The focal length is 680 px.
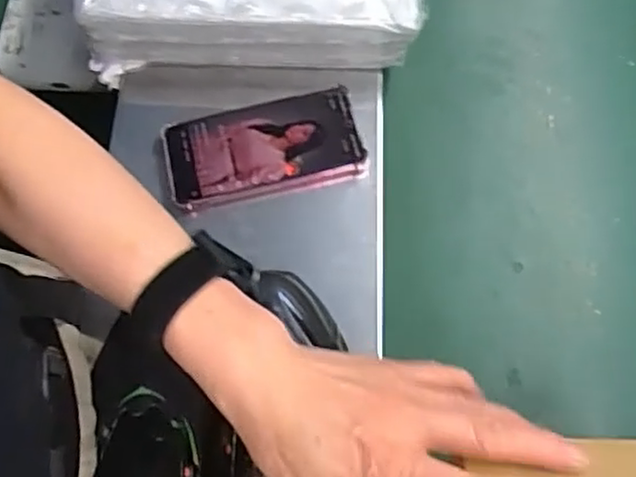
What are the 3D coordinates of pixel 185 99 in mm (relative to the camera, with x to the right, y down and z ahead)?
(-132, -137, 650)

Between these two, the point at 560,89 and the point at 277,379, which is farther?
the point at 560,89

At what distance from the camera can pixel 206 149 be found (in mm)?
558

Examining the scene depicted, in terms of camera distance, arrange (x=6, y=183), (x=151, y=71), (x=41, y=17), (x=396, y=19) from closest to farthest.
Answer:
1. (x=6, y=183)
2. (x=396, y=19)
3. (x=151, y=71)
4. (x=41, y=17)

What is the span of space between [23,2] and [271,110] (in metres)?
0.350

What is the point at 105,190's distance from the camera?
13.19 inches

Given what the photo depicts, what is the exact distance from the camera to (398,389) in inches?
13.68

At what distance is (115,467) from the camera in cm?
41.9

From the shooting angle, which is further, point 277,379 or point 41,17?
point 41,17

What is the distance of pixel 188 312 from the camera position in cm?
33.0

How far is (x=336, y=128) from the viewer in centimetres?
56.1

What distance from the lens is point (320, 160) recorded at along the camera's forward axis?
555 mm

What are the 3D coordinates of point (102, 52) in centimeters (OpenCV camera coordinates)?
(-19.4, -16.7, 58.0)

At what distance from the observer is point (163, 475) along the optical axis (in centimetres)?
41.2

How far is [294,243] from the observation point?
54.7 cm

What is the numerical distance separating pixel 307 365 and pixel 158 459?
13.5 cm

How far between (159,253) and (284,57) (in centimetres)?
30.1

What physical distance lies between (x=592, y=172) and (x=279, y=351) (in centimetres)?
42.5

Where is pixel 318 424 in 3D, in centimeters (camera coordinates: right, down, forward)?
(-0.1, 8.3, 32.4)

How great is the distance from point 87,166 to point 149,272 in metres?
0.062

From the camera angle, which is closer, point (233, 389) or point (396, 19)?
point (233, 389)

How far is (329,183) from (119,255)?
269 millimetres

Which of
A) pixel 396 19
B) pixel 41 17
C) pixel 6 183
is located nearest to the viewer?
pixel 6 183
